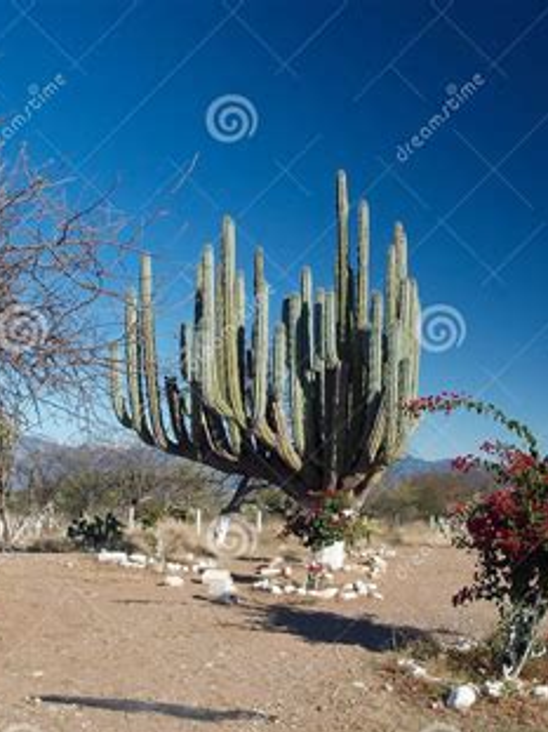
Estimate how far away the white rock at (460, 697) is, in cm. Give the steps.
Opposite edges: (446, 697), (478, 697)
True size ≈ 22.3 cm
Apparent size = 478 - 446 = 32 px
Focal length ≈ 880 px
Distance = focal length × true size / apparent size = 880 × 22.3 / 32 = 613.2 cm
